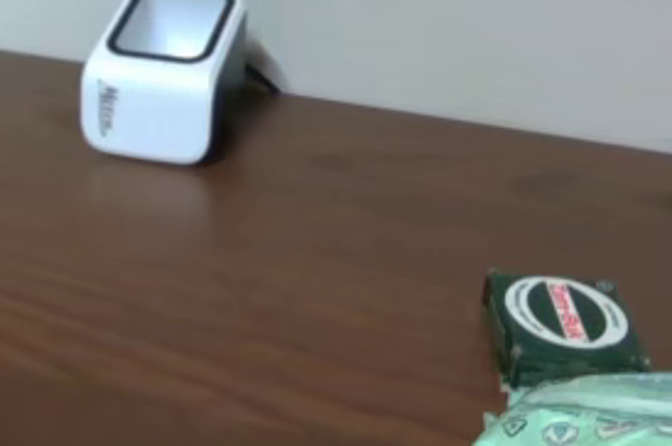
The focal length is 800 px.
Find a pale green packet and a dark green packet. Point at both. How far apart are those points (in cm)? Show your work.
Pale green packet: pixel (616, 432), depth ~ 27.6 cm
Dark green packet: pixel (562, 336), depth ~ 35.1 cm
Gap in the image plane ~ 2.3 cm
Depth gap = 35.1 - 27.6 = 7.5 cm
Total distance = sqrt(gap in the image plane**2 + depth gap**2) = sqrt(2.3**2 + 7.5**2) = 7.8 cm
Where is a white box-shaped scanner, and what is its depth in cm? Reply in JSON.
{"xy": [165, 64], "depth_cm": 49.4}
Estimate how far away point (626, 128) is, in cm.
57.7
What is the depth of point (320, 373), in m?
0.358
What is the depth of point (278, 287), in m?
0.411
